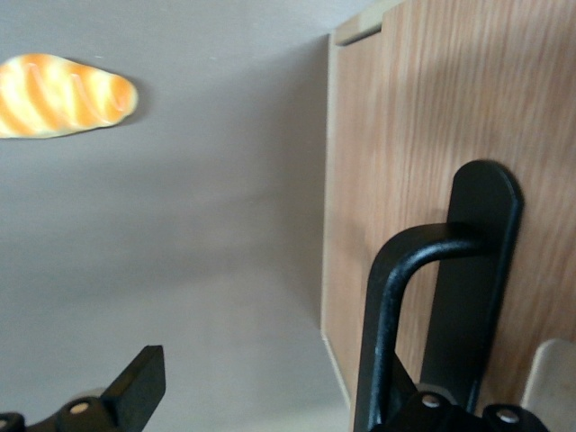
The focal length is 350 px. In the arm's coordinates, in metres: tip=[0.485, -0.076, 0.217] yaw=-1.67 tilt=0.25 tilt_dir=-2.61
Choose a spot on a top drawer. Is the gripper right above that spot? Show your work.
Top drawer: at (378, 136)
Going straight down, the gripper lands at: (247, 198)
Error right in the picture ~ 0.079 m
Error up in the picture ~ 0.079 m
Picture right, in the arm's axes = (cos(yaw), sin(yaw)) = (cos(-1.67), sin(-1.67)) = (-0.099, -0.995)
Picture up, in the arm's axes = (-sin(yaw), cos(yaw)) = (0.995, -0.099)
Move = error right * picture right + error up * picture up = 0.079 * (-0.099, -0.995) + 0.079 * (0.995, -0.099) = (0.071, -0.086) m
Goal = tip + move = (0.485, -0.076) + (0.071, -0.086) = (0.556, -0.162) m
Length of the move = sqrt(0.071**2 + (-0.086)**2) = 0.112 m
Lined up (within 0.02 m)? 0.112 >= 0.02, so no
